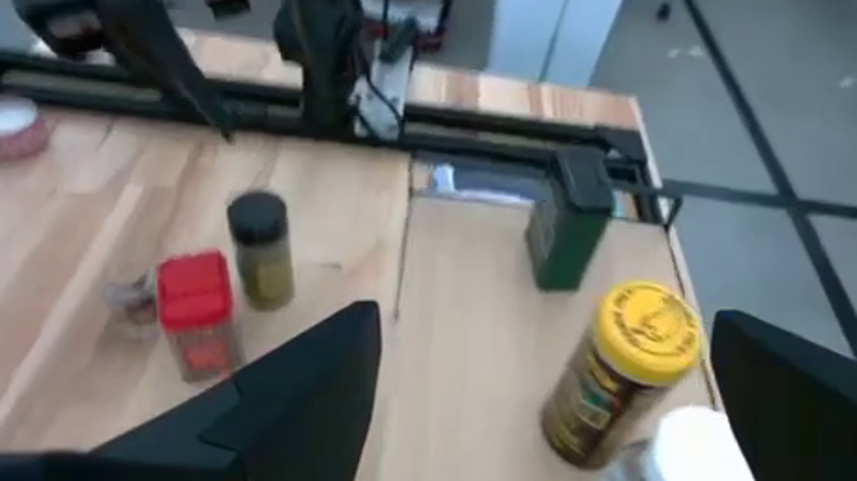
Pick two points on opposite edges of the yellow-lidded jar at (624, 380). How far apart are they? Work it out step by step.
Real size ≈ 4.1 cm
Edges: (583, 343), (652, 405)
Size in pixels = √((652 - 583)² + (405 - 343)²) = 93 px
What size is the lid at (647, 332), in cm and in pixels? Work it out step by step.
Real size ≈ 4.6 cm
Edges: (608, 293), (686, 371)
Size in pixels = √((686 - 608)² + (371 - 293)²) = 110 px
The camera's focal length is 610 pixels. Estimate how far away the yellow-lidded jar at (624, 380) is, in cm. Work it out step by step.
Distance = focal length · real size / size in pixels = 610 · 4.1 / 93 = 26.9 cm
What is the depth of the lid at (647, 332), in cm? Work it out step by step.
Distance = focal length · real size / size in pixels = 610 · 4.6 / 110 = 25.5 cm
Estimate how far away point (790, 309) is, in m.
1.633
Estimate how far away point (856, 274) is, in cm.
178.5
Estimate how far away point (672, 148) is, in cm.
205.4
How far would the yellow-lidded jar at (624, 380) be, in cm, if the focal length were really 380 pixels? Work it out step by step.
Distance = focal length · real size / size in pixels = 380 · 4.1 / 93 = 16.8 cm
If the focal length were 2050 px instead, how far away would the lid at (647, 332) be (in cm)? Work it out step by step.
Distance = focal length · real size / size in pixels = 2050 · 4.6 / 110 = 85.7 cm
